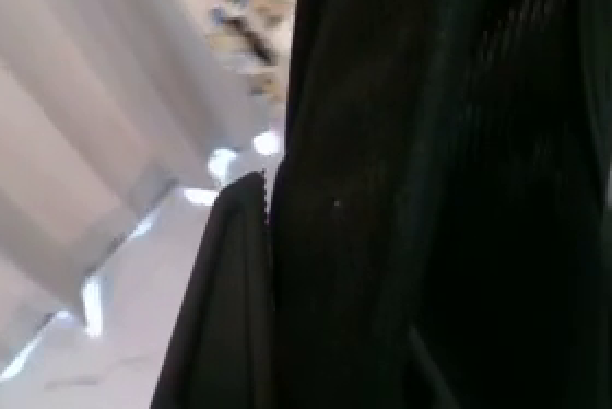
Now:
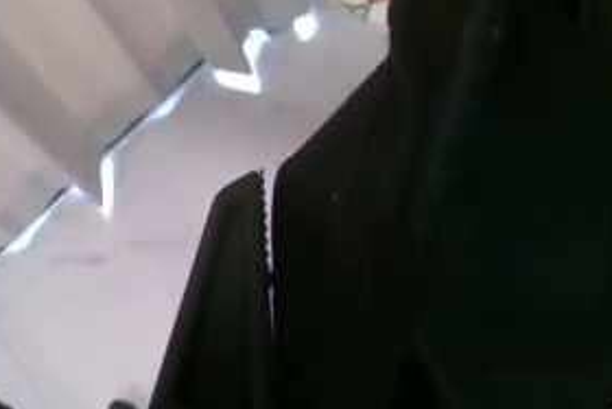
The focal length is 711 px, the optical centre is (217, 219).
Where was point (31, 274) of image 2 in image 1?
[26, 400]
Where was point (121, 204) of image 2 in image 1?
[110, 324]
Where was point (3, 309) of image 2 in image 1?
out of view
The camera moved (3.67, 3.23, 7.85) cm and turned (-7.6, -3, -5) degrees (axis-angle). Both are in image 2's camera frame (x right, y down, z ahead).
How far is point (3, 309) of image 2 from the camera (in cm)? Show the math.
In image 1: out of view, so can't triangulate
Depth ≈ 143.3 cm
